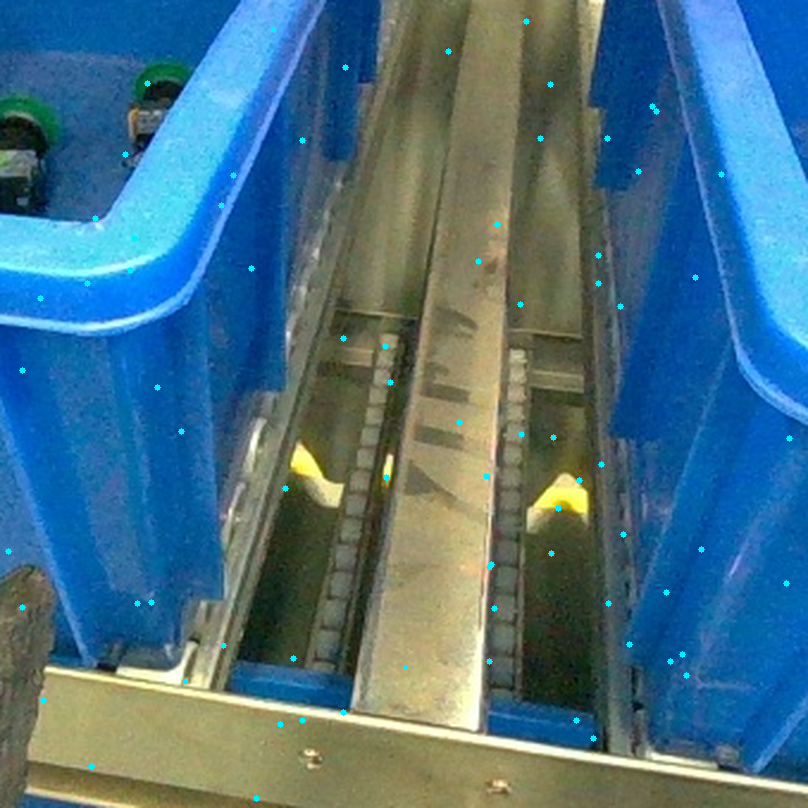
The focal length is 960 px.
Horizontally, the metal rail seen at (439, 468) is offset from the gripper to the right.
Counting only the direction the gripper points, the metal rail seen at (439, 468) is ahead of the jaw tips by 20.9 centimeters.
